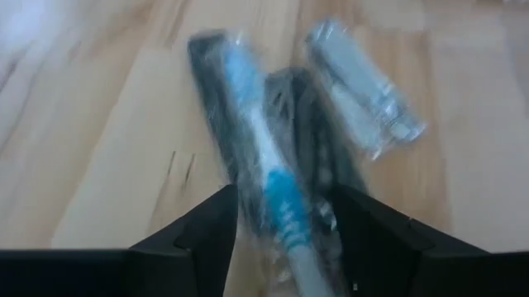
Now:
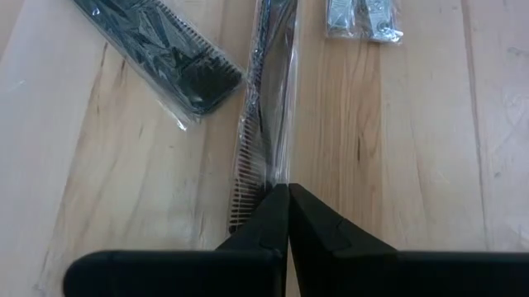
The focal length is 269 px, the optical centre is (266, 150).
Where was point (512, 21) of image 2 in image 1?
out of view
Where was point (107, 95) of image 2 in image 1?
hidden
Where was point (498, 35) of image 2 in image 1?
out of view
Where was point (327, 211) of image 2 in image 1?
on the gripper
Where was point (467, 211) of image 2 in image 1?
out of view
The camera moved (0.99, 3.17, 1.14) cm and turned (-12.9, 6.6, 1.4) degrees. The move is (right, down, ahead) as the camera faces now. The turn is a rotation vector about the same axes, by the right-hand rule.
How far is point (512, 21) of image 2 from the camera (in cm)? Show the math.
Same point in image 1: out of view, so can't triangulate
Estimated depth ≈ 12.3 cm
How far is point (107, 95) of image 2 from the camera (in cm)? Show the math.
Same point in image 1: hidden, so can't triangulate
Estimated depth ≈ 10.6 cm
